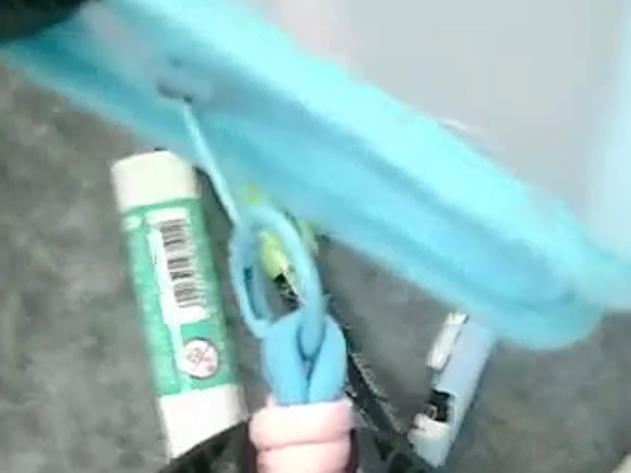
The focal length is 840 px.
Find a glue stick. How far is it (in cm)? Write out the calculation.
Pixel: (175, 297)
Endpoints: (139, 309), (218, 293)
Size in the image = sqrt((218 - 139)**2 + (309 - 293)**2) = 81 px
Real size ~ 2.0 cm
Depth = focal length * real size / size in the image = 840 * 2.0 / 81 = 20.7 cm
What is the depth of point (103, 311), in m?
0.22
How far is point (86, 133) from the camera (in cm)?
21.7
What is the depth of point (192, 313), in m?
0.22
